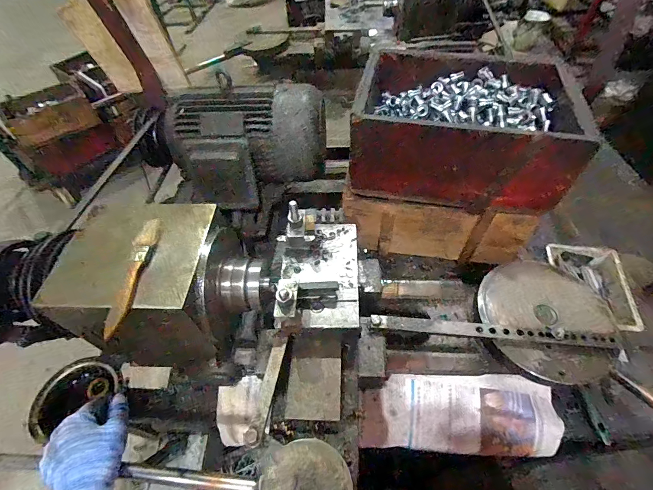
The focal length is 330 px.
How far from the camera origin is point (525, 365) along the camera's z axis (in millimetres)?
454

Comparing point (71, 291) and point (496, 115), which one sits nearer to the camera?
point (71, 291)

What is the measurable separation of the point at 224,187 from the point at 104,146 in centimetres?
172.3

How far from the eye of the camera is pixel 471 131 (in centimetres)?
48.0

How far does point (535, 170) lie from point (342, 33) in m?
0.778

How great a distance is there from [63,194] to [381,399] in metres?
2.073

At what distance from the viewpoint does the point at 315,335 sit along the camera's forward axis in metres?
0.467

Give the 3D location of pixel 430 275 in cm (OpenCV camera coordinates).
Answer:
(21.7, 6.4, 69.8)

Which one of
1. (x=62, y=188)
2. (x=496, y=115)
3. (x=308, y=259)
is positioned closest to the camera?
(x=308, y=259)

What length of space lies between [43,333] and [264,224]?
0.394 meters

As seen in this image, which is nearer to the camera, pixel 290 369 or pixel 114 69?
pixel 290 369

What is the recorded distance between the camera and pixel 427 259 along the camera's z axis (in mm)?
734

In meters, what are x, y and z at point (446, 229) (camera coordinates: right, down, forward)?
(0.234, -0.030, 0.650)

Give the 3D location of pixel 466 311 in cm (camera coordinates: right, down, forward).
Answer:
(22.8, 10.8, 54.3)

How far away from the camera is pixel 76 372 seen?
58.3cm

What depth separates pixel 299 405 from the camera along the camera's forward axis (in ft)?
1.370

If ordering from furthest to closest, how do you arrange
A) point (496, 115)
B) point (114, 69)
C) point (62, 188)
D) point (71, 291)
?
point (62, 188) → point (114, 69) → point (496, 115) → point (71, 291)

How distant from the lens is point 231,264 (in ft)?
1.444

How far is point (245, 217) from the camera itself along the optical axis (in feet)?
2.276

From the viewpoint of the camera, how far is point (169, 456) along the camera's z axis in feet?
1.865

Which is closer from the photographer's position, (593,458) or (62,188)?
(593,458)

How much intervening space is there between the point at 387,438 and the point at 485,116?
55.5cm

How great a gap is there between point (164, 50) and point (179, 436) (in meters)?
0.795
